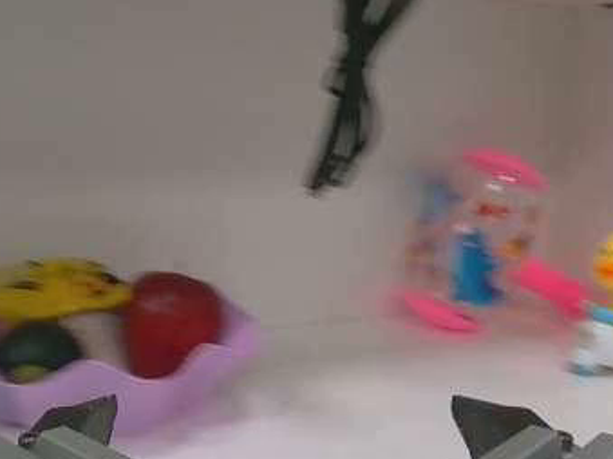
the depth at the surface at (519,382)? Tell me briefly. In this image, the depth of the surface at (519,382) is roughly 56.8 centimeters.
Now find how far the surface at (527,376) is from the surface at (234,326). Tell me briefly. The Euclidean distance from the surface at (234,326) to the surface at (527,376) measures 24.8 centimeters.
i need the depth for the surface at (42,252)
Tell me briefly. The range from the camera to the surface at (42,252) is 54.6 centimeters.
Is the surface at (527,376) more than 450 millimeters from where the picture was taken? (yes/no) Yes.
